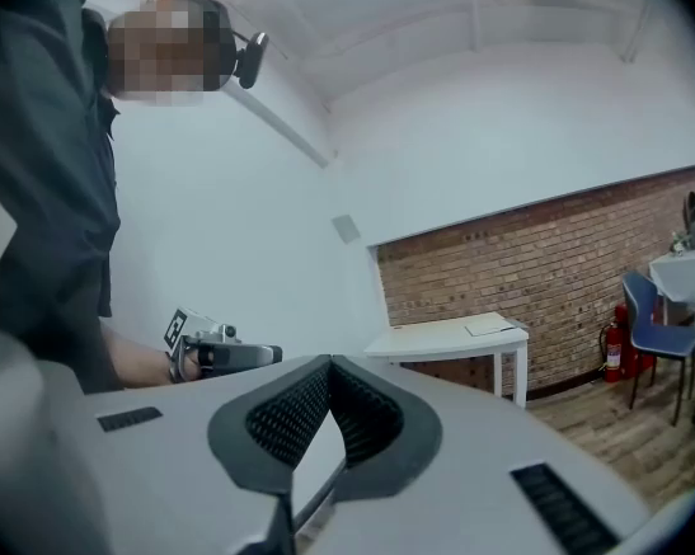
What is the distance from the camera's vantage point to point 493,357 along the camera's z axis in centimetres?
118.8

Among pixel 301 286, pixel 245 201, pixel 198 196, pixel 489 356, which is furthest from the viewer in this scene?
pixel 489 356

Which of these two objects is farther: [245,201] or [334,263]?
[334,263]

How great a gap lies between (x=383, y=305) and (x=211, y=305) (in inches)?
47.96

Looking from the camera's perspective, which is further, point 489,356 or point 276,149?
point 489,356

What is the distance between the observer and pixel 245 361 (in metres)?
0.186

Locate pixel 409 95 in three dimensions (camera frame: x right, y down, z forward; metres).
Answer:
(0.622, -1.710, 1.360)

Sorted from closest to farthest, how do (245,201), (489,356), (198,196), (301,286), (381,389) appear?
(381,389)
(198,196)
(245,201)
(301,286)
(489,356)

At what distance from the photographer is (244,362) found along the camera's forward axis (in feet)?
0.610

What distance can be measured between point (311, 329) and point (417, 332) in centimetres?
71.3

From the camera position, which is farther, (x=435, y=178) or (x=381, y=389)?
(x=435, y=178)

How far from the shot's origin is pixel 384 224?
1435mm

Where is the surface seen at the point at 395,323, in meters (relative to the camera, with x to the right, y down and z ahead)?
(0.388, 0.369, 1.521)

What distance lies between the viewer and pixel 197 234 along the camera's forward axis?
0.563m

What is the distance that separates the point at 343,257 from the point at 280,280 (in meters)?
0.689

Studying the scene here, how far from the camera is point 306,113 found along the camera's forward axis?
1340 millimetres

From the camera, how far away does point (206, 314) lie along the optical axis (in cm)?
55.0

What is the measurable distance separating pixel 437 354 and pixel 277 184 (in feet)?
4.083

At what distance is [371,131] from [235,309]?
1.830 m

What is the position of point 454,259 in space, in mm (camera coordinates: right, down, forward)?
(800, -126, 1350)

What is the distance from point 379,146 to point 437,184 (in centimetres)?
63.8

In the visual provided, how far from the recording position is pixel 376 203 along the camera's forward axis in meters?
1.466

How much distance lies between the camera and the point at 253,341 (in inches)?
27.16
